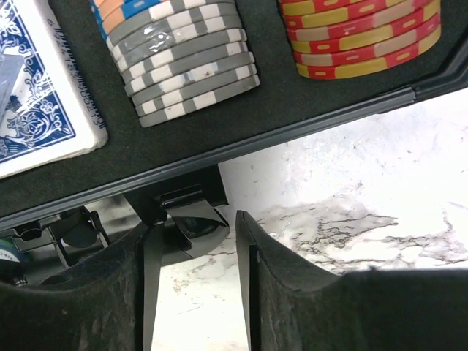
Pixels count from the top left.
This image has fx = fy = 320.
How far should you strafe to line up with the poker chip at pixel (175, 39)?

Left by 0.4 cm

I'd like the distance from the camera to the poker chip at pixel (175, 39).

8.1 cm

